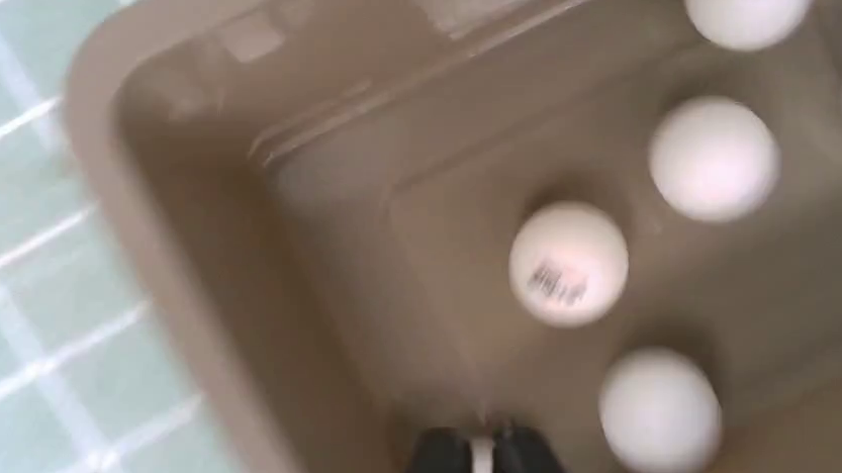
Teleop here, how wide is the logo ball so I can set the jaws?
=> around 40 millimeters
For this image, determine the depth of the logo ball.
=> around 295 millimeters
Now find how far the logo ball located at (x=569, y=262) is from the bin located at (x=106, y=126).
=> around 144 millimeters
